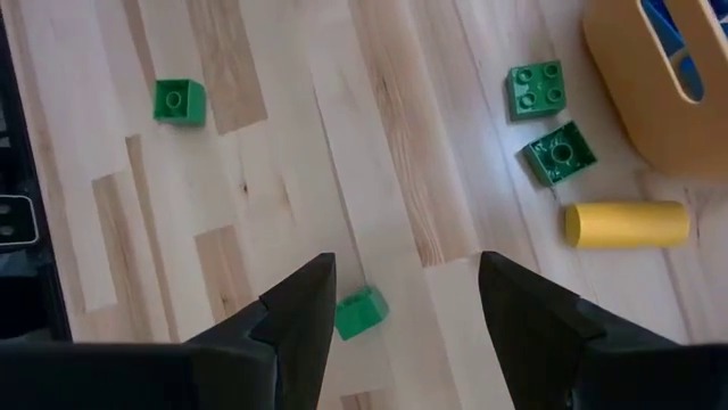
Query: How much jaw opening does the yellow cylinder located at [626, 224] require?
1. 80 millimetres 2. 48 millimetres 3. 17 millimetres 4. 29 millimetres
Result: 4
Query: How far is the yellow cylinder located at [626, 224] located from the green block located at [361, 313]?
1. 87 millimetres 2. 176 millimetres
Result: 2
